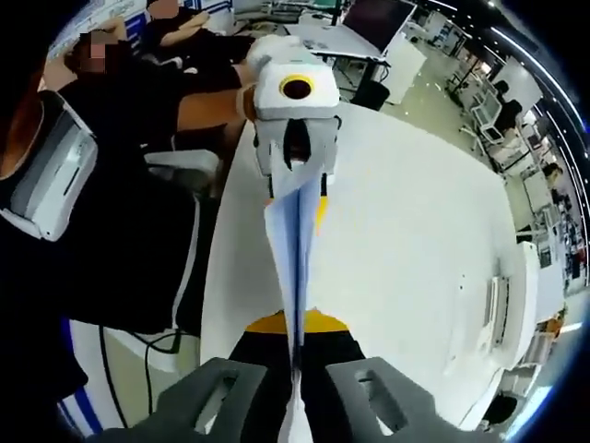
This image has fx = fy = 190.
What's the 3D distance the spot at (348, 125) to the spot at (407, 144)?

7.3 in.

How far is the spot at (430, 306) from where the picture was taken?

13.1 in.

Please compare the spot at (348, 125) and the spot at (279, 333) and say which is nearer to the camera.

The spot at (279, 333).

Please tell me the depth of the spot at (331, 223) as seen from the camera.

14.3 in.

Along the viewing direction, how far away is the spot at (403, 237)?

14.6 in.

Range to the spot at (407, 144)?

18.2 in.

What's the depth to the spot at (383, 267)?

13.7 in.

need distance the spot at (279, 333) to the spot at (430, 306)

16.6 in.

